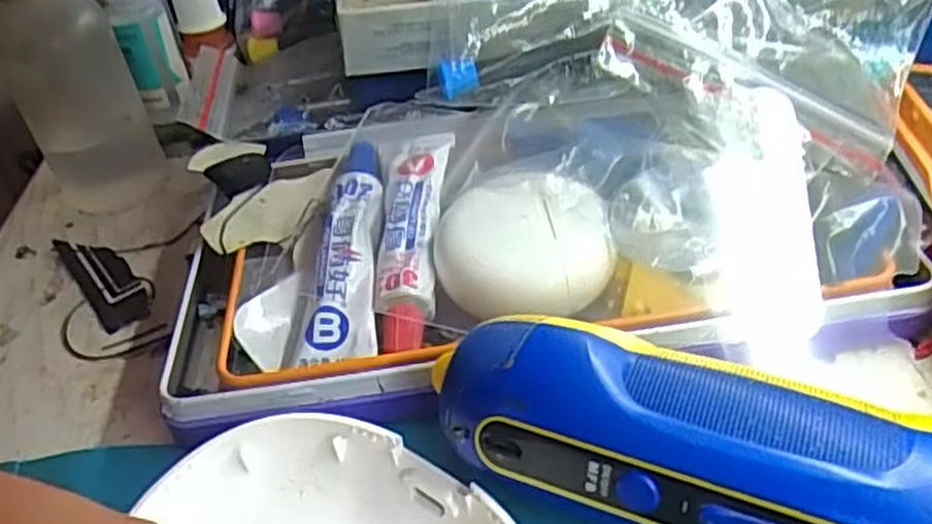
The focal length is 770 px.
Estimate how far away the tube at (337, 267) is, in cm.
21.1
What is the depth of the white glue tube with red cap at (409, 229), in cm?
21.2
